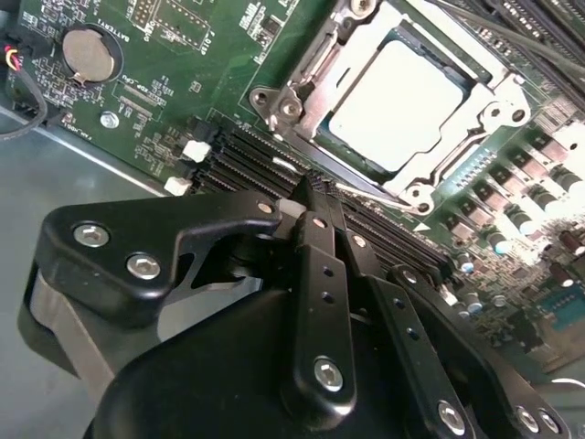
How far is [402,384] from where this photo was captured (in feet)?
0.232

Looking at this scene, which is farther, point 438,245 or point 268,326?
point 438,245

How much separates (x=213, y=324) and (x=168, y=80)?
0.389 ft

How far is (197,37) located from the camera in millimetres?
142

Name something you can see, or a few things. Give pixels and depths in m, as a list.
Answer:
- thin metal lever (370, 192): 0.175 m
- cpu cover (306, 87): 0.145 m

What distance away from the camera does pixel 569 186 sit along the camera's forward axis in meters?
0.161

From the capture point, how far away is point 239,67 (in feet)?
0.484

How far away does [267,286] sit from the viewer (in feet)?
0.362

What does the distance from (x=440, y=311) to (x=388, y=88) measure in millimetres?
86

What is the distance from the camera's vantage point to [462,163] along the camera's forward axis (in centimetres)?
16.5

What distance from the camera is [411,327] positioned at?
86 mm

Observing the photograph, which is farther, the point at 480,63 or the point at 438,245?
the point at 438,245

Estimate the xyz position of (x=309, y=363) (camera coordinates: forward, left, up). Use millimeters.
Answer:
(63, -3, -25)

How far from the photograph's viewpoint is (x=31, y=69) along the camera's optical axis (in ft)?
0.497

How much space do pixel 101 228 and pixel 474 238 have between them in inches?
6.96

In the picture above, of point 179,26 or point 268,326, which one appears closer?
point 268,326

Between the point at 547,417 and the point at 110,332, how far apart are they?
9.4 cm

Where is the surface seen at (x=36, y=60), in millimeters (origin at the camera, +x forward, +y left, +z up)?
(150, 107, 66)
